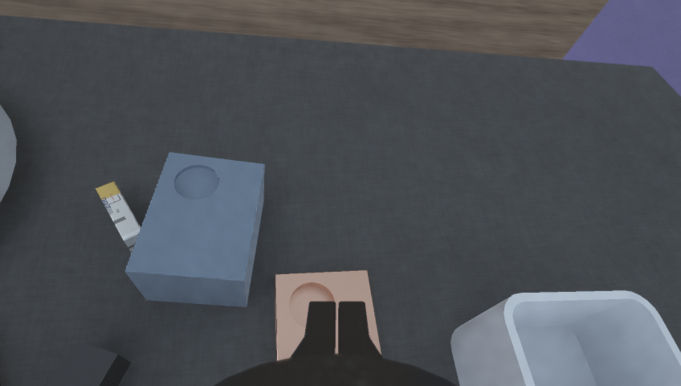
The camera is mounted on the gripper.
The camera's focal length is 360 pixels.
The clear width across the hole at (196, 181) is 2.9 centimetres.
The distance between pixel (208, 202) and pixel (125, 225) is 6.6 centimetres.
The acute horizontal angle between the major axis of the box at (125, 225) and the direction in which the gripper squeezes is 51 degrees.
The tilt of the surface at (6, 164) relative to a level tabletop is 19 degrees.
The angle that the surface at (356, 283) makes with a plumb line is 90 degrees.
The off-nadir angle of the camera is 36 degrees.
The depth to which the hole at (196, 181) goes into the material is 0.3 centimetres.
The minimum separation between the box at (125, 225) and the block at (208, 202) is 1.0 centimetres.
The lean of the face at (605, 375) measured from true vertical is 0 degrees.
